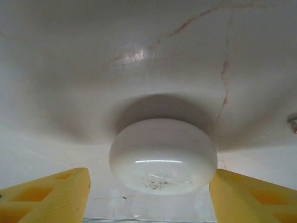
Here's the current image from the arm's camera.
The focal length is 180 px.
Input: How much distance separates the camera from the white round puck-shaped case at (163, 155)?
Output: Estimated at 0.069 m.
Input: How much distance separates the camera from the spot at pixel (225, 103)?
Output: Estimated at 0.072 m.
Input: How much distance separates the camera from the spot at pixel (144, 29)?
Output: Estimated at 0.053 m.
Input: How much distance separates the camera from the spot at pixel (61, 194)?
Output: Estimated at 0.065 m.
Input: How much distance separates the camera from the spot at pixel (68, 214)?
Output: Estimated at 0.071 m.
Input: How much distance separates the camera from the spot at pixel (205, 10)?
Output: Estimated at 0.048 m.
